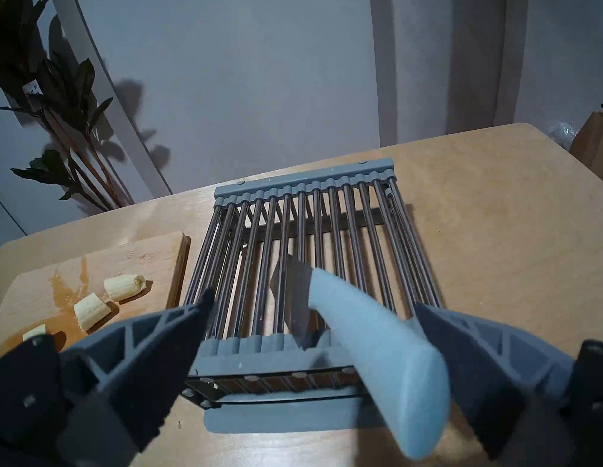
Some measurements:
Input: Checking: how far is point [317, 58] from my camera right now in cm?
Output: 122 cm
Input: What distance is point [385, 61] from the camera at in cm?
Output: 141 cm
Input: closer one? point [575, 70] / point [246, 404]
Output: point [246, 404]
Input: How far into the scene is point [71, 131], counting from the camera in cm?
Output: 126 cm
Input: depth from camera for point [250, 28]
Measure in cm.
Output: 127 cm
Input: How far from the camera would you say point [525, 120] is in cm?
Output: 143 cm
